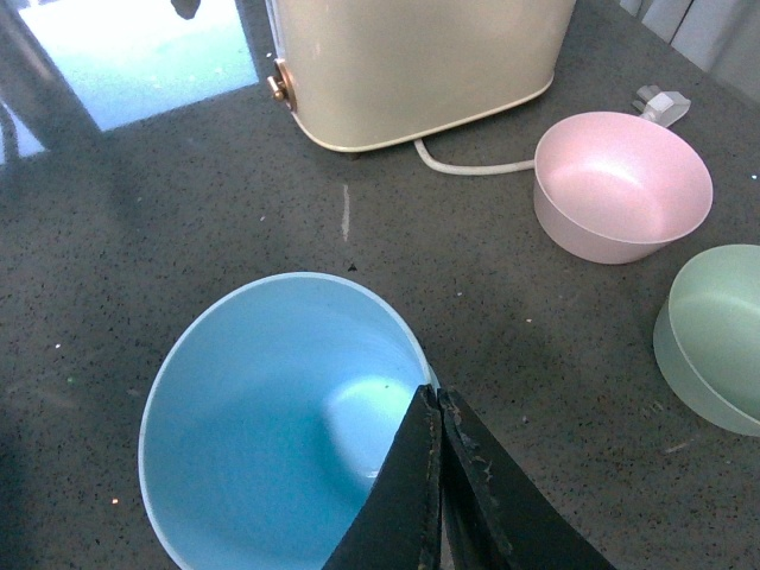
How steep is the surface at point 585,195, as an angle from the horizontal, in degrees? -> 2
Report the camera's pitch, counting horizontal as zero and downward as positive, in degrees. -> 60
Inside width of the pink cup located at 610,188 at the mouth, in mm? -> 112
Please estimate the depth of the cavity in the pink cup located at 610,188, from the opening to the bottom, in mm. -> 40
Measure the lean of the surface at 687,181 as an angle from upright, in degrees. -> 30
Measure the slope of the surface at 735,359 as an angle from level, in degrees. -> 2
